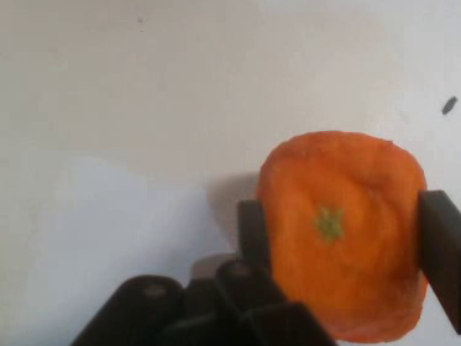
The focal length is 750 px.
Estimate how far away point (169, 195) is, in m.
0.26
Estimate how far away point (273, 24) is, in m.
0.28
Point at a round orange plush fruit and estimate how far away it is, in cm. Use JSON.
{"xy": [342, 236], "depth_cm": 17.8}
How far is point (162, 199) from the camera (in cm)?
26.2
